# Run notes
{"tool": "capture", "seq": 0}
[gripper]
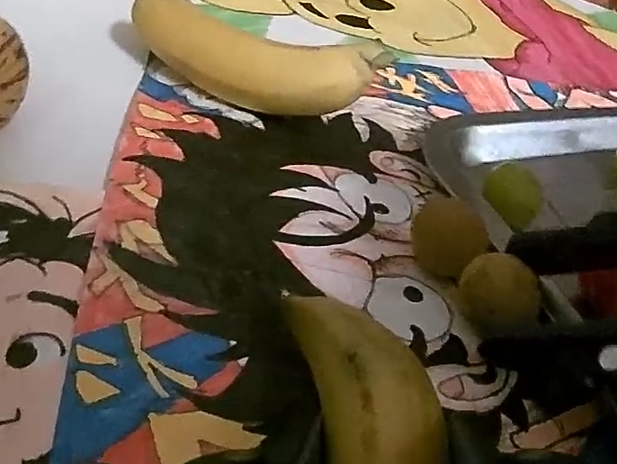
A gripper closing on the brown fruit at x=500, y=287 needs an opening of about 3 centimetres.
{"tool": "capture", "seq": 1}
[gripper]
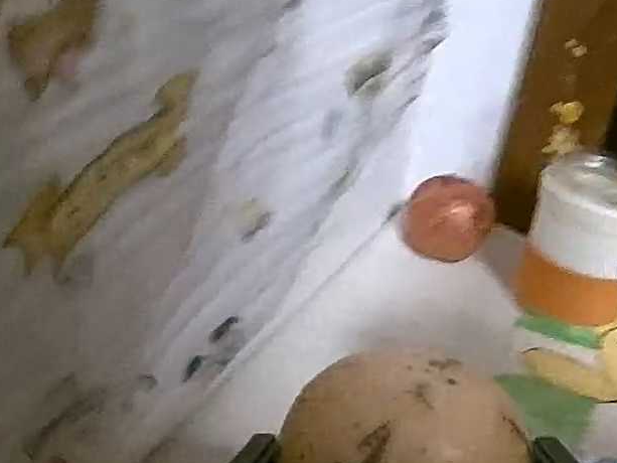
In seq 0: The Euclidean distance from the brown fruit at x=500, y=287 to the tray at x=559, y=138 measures 14 centimetres.
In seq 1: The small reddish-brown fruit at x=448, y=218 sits 53 centimetres from the camera.
